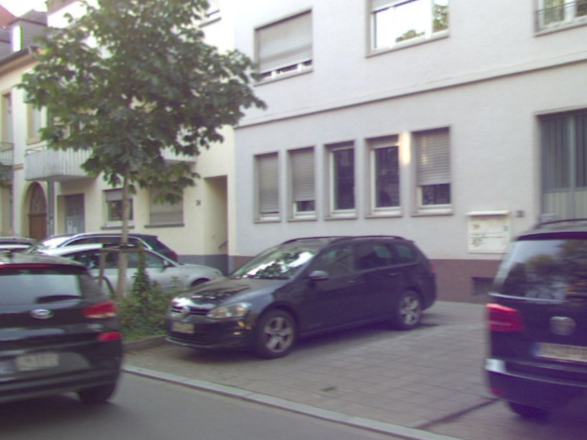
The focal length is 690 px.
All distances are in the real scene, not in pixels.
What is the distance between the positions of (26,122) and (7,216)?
4500 mm

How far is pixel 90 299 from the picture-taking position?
19.8 ft

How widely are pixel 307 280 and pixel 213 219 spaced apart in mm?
11371

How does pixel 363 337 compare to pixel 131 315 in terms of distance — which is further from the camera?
pixel 363 337

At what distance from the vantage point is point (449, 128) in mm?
13510

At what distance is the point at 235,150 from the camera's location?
1889 centimetres

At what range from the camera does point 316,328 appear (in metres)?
9.24

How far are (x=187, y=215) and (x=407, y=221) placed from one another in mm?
8474

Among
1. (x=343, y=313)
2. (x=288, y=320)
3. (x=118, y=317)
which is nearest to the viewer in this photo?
(x=118, y=317)

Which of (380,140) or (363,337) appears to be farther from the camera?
(380,140)

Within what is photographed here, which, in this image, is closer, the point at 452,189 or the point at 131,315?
the point at 131,315

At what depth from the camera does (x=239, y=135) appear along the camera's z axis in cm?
1869

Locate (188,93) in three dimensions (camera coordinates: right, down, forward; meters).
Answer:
(-1.64, -1.97, 11.50)

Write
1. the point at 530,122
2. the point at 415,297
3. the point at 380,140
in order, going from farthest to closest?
the point at 380,140, the point at 530,122, the point at 415,297

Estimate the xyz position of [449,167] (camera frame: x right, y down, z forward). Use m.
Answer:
(3.13, -1.03, 13.48)

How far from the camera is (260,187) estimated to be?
18211mm

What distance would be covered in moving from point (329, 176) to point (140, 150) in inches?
258

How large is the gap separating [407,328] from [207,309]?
3.31 metres

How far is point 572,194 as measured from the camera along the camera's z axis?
37.4 feet

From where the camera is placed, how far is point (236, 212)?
18.8 meters

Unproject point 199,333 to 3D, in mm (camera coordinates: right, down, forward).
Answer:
(-1134, 1365, 8783)

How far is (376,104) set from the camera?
14.8 meters

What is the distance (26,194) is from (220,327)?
23.8 meters
